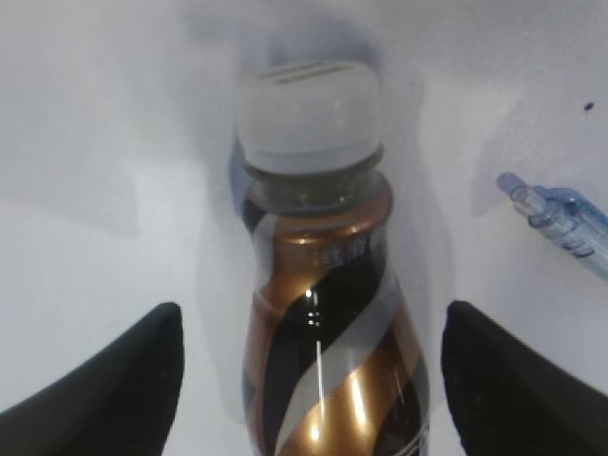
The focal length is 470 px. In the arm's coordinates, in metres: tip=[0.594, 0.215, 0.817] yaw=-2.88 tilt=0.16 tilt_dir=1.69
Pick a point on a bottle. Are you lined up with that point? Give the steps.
Bottle: at (328, 361)
Going straight down, the gripper lands at: (313, 335)
Offset right in the image ~ 0.004 m
Offset up in the image ~ 0.000 m
Image right, in the arm's axes = (cos(yaw), sin(yaw)) = (cos(-2.88), sin(-2.88)) = (-0.966, -0.259)
Image up, in the arm's axes = (-sin(yaw), cos(yaw)) = (0.259, -0.966)
Move = offset right * image right + offset up * image up = 0.004 * (-0.966, -0.259) + 0.000 * (0.259, -0.966) = (-0.004, -0.001) m
Goal = tip + move = (0.594, 0.215) + (-0.004, -0.001) = (0.590, 0.214) m
Length of the move = sqrt((-0.004)**2 + (-0.001)**2) = 0.004 m
Lined up (within 0.02 m)? 0.004 < 0.02, so yes
